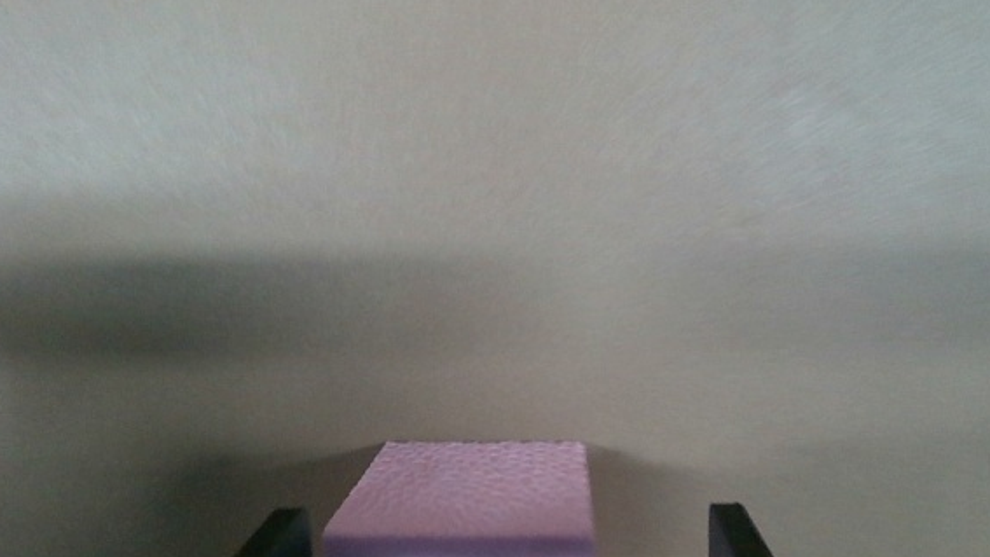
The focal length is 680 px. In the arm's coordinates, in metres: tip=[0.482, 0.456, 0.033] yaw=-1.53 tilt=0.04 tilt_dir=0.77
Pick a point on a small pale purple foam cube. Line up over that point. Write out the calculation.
Small pale purple foam cube: at (458, 549)
Where the gripper would land: (512, 514)
Error right in the picture ~ -0.010 m
Error up in the picture ~ 0.002 m
Picture right, in the arm's axes = (cos(yaw), sin(yaw)) = (cos(-1.53), sin(-1.53)) = (0.041, -0.999)
Picture up, in the arm's axes = (-sin(yaw), cos(yaw)) = (0.999, 0.041)
Move = error right * picture right + error up * picture up = -0.010 * (0.041, -0.999) + 0.002 * (0.999, 0.041) = (0.002, 0.010) m
New position = tip + move = (0.482, 0.456) + (0.002, 0.010) = (0.484, 0.466) m
Length of the move = sqrt(0.002**2 + 0.010**2) = 0.010 m
Lined up before moving (within 0.02 m)? 0.010 < 0.02, so yes
